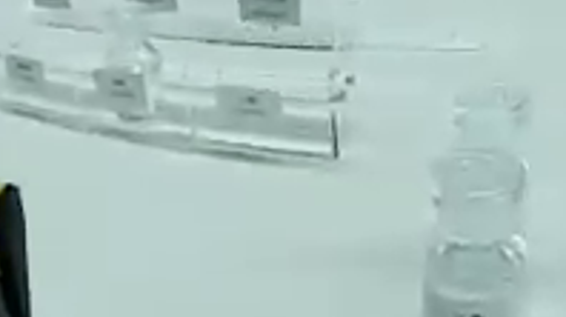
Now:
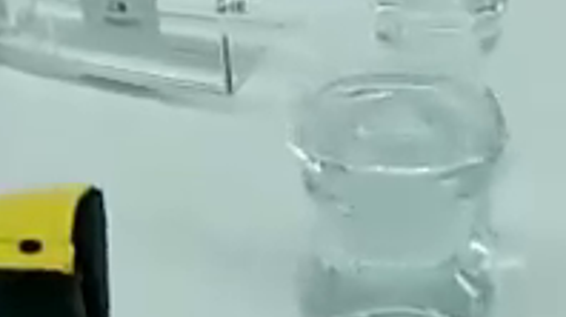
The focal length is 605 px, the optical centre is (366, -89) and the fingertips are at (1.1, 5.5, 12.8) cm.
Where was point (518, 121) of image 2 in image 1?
[547, 168]
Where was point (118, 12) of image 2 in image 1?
[248, 104]
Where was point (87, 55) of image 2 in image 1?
[219, 135]
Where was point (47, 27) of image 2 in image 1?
[183, 113]
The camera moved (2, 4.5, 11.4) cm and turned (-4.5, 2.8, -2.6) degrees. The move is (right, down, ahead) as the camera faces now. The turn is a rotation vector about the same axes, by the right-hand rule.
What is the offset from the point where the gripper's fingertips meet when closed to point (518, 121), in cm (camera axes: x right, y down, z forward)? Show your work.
Same point in image 1: (547, 168)
Lens distortion: too large to triangulate
Estimated depth ≈ 26.1 cm
Right of the camera ≈ 7.0 cm
Down from the camera ≈ 9.7 cm
Offset = (right, down, depth) − fingertips = (7.0, 9.7, 26.1) − (1.1, 5.5, 12.8) = (5.9, 4.2, 13.3) cm
Would the fingertips close on that exact spot? no
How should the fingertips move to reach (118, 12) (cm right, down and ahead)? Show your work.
Same point in image 1: (248, 104)
Lens distortion: too large to triangulate
Estimated depth ≈ 29.0 cm
Right of the camera ≈ -12.8 cm
Down from the camera ≈ 5.2 cm
Offset = (right, down, depth) − fingertips = (-12.8, 5.2, 29.0) − (1.1, 5.5, 12.8) = (-13.9, -0.3, 16.2) cm
Would the fingertips close on that exact spot? no
